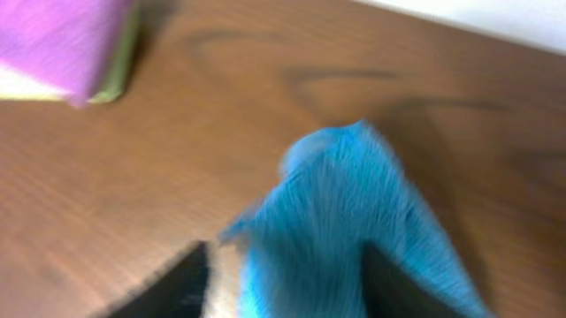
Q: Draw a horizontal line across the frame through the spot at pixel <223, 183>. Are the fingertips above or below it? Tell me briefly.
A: In the frame, the fingertips are below the spot at pixel <223, 183>.
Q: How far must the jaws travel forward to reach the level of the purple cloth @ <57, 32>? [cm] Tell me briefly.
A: Looks like 18.9 cm.
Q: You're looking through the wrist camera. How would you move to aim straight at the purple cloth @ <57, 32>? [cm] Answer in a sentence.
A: Move 18.9 cm to the left and 6.8 cm up.
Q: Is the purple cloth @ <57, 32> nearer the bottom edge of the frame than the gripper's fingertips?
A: No.
